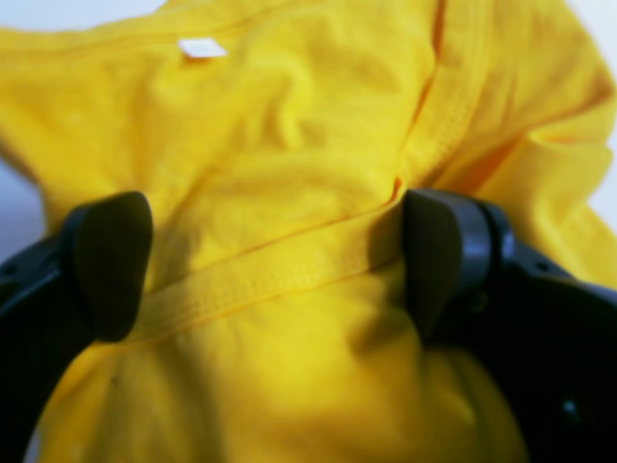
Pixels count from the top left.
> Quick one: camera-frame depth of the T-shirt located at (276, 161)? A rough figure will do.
That's 4 inches.
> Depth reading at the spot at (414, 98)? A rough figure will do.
Its depth is about 5 inches.
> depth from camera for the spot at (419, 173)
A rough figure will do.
4 inches or so.
